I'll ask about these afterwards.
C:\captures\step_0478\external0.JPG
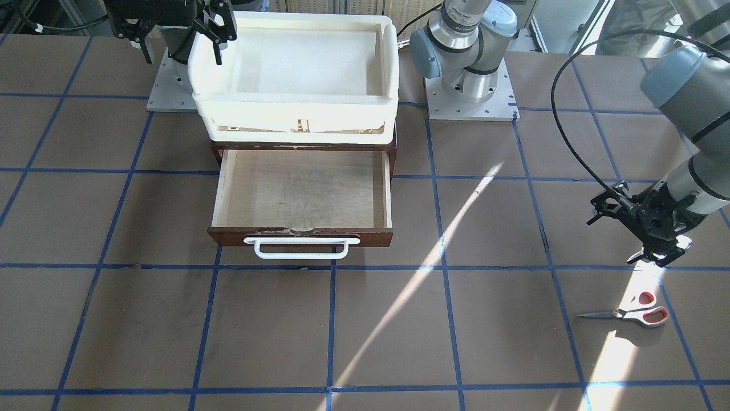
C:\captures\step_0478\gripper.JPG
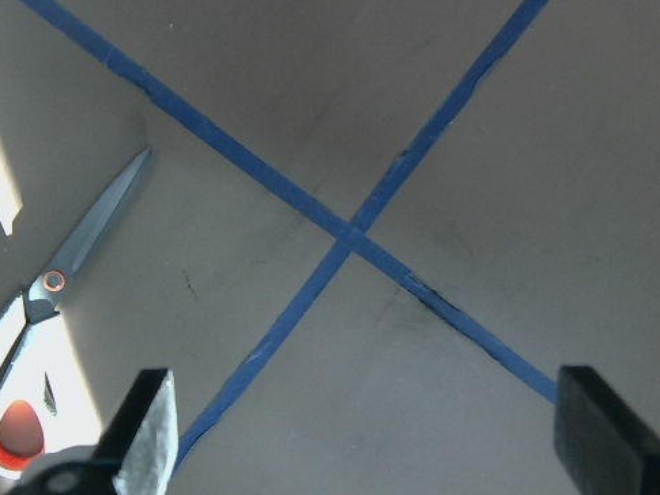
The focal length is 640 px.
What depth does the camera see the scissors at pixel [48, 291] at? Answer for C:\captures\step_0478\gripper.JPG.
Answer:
31.4 cm.
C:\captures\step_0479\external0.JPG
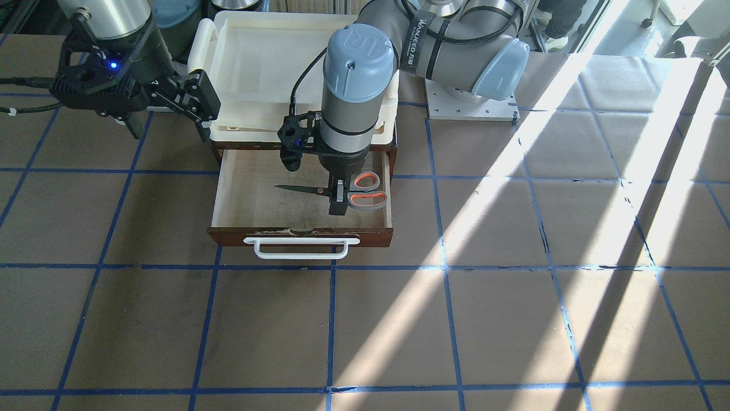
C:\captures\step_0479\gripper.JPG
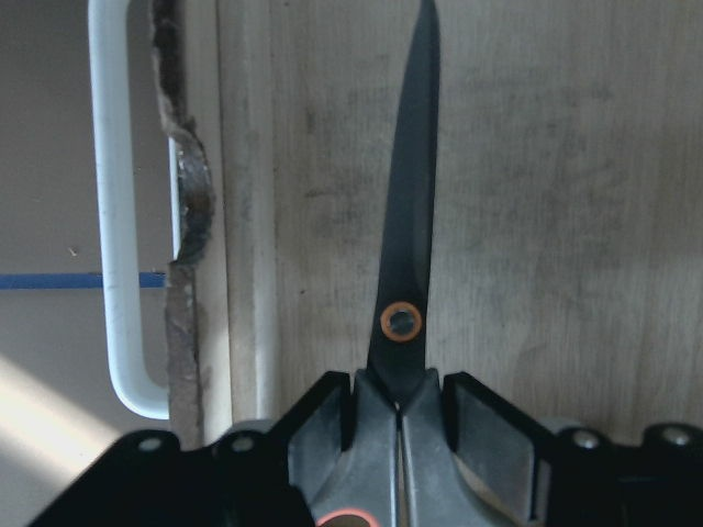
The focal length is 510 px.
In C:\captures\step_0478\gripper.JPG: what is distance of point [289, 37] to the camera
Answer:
30.3 cm.
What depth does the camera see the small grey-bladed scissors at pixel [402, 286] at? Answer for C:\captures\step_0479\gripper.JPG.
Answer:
14.1 cm.
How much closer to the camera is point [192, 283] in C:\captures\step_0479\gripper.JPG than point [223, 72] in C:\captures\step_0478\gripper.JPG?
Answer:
14.7 cm.
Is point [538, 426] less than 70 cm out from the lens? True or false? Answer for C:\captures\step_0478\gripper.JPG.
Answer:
True.
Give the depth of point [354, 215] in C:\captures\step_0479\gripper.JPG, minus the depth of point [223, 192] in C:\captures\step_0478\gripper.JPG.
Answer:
-10.0 cm.
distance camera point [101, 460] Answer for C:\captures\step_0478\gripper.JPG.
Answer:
10.9 cm.
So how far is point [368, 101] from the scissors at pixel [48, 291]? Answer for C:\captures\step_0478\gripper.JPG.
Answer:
18.5 cm.
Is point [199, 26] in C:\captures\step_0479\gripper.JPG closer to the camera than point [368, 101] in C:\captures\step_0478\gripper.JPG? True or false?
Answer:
True.
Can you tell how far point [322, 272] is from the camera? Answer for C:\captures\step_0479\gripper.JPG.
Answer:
22.1 cm.
